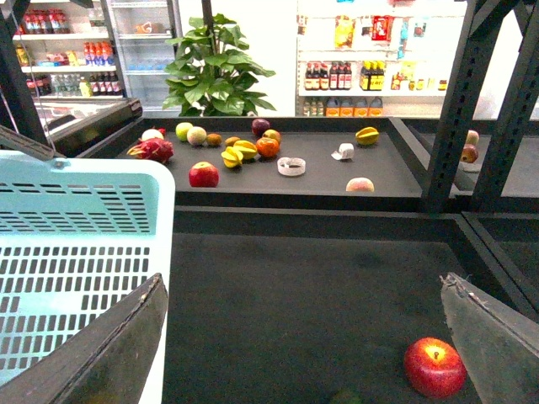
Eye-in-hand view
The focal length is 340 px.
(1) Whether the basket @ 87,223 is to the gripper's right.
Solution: No.
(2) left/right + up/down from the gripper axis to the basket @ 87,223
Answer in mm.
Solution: Left 250 mm, then down 171 mm.
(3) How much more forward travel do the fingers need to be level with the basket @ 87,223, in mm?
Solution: About 292 mm.
